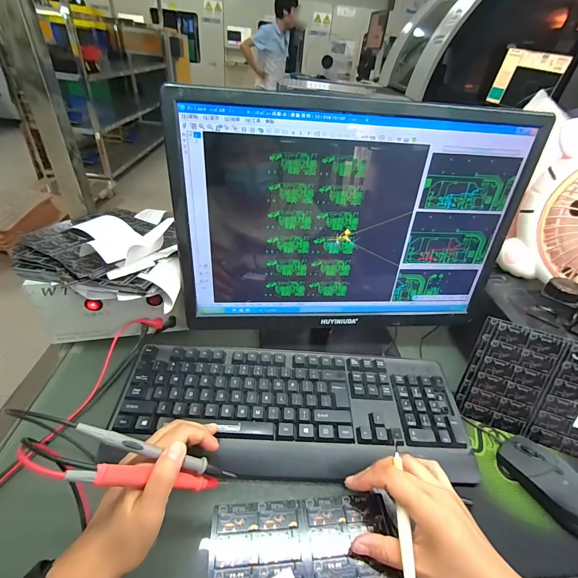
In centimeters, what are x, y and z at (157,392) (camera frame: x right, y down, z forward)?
(-16.5, 13.1, 39.2)

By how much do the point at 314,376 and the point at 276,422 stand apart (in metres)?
0.081

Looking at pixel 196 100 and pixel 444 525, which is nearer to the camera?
pixel 444 525

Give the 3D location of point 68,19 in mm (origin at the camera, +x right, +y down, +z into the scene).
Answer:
(-1304, -1591, 1839)

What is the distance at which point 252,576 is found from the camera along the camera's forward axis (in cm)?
26.0

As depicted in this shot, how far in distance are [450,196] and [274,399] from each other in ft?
1.125

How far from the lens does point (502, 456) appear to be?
391 mm

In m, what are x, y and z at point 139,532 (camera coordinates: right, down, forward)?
(-0.114, 0.185, 0.237)

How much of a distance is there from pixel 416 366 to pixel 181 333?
1.225 ft

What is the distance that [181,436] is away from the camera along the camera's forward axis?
0.287 meters

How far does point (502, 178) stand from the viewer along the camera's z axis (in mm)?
394

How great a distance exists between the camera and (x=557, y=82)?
5.534ft

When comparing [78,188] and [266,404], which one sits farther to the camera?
[78,188]

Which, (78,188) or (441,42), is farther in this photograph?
(441,42)

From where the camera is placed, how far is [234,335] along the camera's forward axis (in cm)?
58.3

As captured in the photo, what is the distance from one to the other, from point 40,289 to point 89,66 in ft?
7.893

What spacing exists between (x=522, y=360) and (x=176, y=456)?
0.433m

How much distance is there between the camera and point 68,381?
0.450m

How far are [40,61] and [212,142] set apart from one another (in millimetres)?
411

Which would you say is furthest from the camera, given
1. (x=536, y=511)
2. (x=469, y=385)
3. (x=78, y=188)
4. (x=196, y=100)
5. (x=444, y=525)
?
(x=78, y=188)

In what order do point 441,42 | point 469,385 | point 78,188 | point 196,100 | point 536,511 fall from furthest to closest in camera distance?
point 441,42 → point 78,188 → point 469,385 → point 536,511 → point 196,100

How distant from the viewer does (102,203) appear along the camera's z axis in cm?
244.8

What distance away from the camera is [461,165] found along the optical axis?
1.236ft
